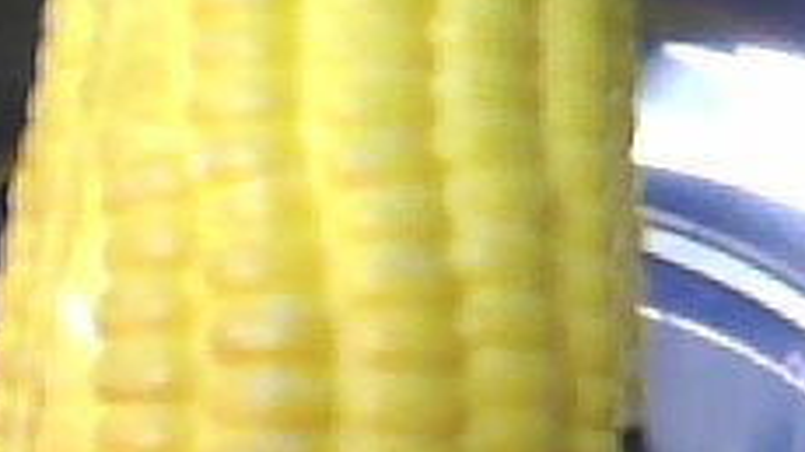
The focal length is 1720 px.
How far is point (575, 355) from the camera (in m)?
0.108
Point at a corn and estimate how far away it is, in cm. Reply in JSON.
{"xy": [306, 404], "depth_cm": 10.0}
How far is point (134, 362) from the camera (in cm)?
10.3
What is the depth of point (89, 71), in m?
0.112
